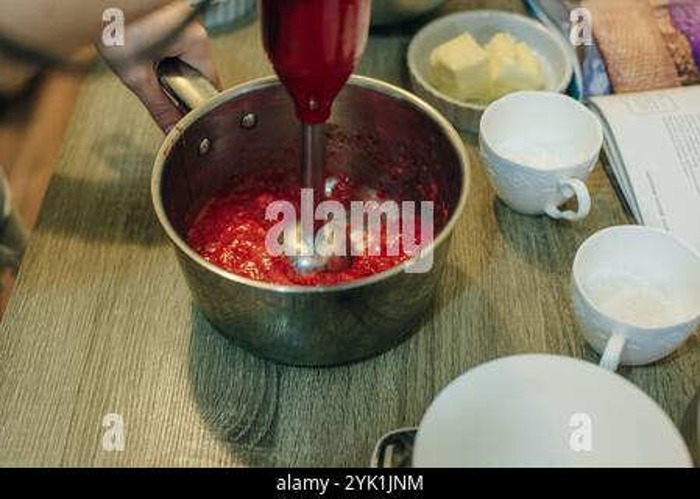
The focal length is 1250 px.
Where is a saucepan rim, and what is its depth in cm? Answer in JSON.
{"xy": [267, 84], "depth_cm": 72.5}
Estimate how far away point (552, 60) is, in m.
0.871
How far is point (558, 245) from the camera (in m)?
0.764
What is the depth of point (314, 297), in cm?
62.5
